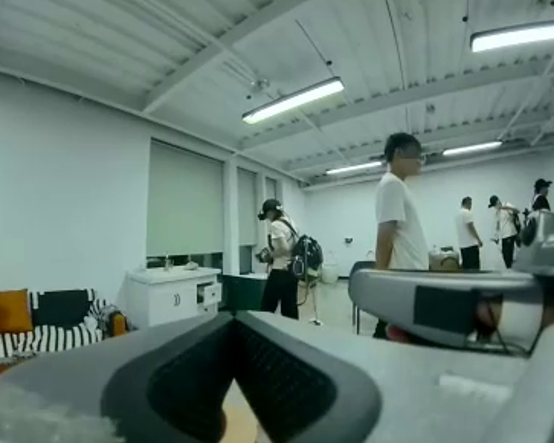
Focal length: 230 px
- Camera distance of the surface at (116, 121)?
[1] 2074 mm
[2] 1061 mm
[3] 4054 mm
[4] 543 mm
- [1]
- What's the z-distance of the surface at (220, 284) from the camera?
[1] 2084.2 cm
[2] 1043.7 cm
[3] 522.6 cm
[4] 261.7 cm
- [4]
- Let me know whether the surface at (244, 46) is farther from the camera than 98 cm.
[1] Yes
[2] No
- [1]
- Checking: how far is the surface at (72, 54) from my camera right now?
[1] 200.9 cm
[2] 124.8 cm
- [2]
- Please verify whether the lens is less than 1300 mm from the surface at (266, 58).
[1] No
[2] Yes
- [1]
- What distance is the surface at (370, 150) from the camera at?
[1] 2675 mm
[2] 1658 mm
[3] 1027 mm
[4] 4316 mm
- [4]
